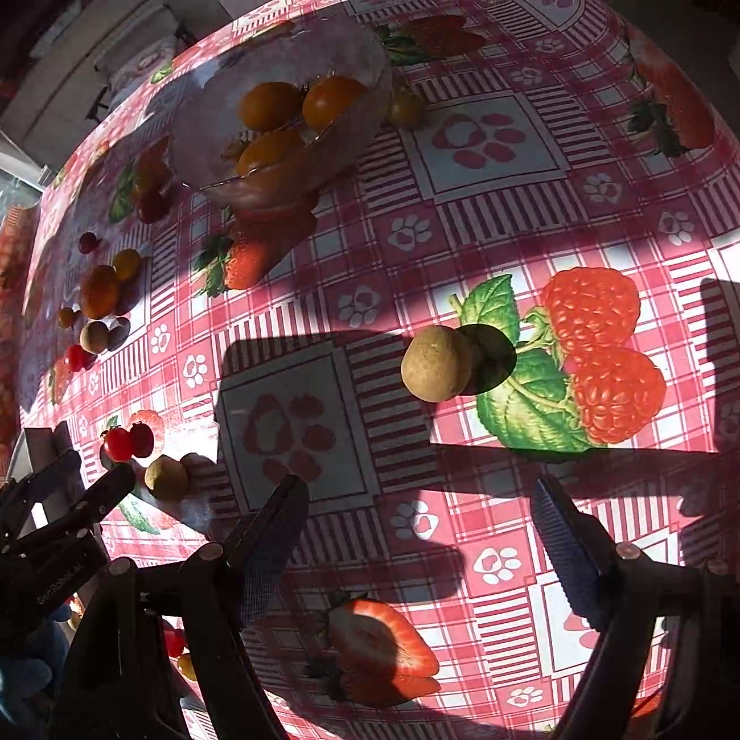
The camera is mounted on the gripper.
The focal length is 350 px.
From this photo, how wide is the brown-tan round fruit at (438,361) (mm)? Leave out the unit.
24
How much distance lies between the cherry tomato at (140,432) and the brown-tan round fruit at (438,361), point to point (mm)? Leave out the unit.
190
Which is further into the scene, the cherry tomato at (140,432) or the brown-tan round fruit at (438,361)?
cherry tomato
